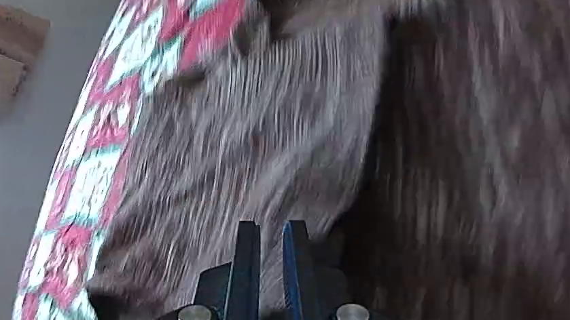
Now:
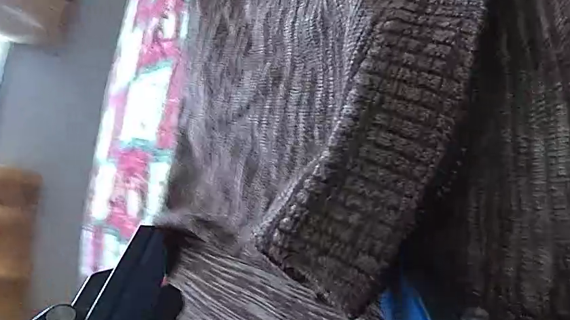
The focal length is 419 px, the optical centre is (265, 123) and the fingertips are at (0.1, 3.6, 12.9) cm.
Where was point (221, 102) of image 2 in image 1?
[161, 188]
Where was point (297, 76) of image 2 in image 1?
[227, 177]
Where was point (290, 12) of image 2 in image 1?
[230, 120]
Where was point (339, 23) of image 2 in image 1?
[268, 136]
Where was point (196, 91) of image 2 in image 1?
[139, 177]
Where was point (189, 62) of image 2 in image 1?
[137, 151]
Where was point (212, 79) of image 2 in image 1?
[156, 168]
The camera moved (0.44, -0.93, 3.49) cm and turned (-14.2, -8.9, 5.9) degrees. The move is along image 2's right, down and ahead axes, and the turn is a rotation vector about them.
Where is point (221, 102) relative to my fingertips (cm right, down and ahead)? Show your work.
Same point in image 1: (161, 188)
Lens distortion: too large to triangulate
Estimated depth ~ 23.4 cm
Right of the camera = (x - centre x) * depth / focal length = (221 - 265) * 23.4 / 419 = -2.5 cm
Down from the camera = (y - centre y) * depth / focal length = (102 - 123) * 23.4 / 419 = -1.2 cm
Offset = (right, down, depth) - fingertips = (-2.5, -1.2, 23.4) - (0.1, 3.6, 12.9) = (-2.6, -4.8, 10.5) cm
Is that point where the fingertips would close? no
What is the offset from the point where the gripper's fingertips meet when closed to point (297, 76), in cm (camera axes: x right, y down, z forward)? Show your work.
Same point in image 1: (227, 177)
Lens distortion: small
Without the rotation = (227, 177) rotated by (14.2, 8.9, -5.9) degrees = (293, 73)
Shift in x = 293 - 297 = -4 px, too small to triangulate
Estimated depth ~ 17.5 cm
Right of the camera = (x - centre x) * depth / focal length = (297 - 265) * 17.5 / 419 = 1.3 cm
Down from the camera = (y - centre y) * depth / focal length = (76 - 123) * 17.5 / 419 = -2.0 cm
Offset = (right, down, depth) - fingertips = (1.3, -2.0, 17.5) - (0.1, 3.6, 12.9) = (1.2, -5.6, 4.6) cm
Is that point where the fingertips would close? no
